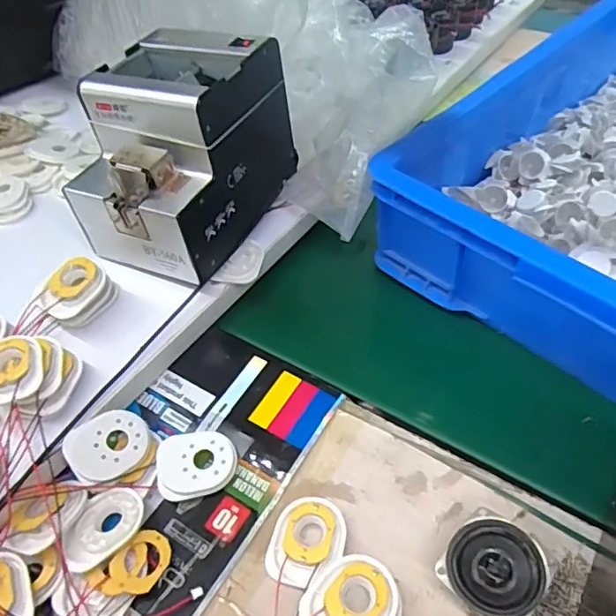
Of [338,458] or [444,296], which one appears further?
[444,296]

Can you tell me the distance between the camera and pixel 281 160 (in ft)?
1.783

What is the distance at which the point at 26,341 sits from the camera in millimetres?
416

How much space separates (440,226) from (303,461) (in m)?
0.213

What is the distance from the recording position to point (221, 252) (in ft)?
1.614

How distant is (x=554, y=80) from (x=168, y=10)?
1.377ft

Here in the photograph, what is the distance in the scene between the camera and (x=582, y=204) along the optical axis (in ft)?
1.755

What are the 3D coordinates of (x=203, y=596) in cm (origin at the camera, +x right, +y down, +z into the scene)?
(-6.7, 18.4, 35.2)

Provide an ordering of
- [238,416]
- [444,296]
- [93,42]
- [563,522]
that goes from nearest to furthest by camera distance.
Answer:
[563,522] < [238,416] < [444,296] < [93,42]

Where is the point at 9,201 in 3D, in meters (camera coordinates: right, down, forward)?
(-0.311, -0.111, 0.574)

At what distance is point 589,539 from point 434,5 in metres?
0.708

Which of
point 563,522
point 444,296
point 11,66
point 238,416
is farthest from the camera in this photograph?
point 11,66

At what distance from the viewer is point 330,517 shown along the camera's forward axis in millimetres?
374

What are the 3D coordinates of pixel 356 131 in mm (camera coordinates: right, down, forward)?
(41, -150, 469)

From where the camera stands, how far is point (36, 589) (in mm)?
348

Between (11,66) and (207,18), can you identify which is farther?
(11,66)

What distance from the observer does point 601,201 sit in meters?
0.534

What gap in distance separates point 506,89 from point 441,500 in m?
0.411

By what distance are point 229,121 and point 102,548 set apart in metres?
0.326

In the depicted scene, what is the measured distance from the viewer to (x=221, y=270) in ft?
1.642

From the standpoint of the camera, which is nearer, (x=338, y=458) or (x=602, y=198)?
(x=338, y=458)

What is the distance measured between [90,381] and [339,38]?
0.398m

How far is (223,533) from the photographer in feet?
1.247
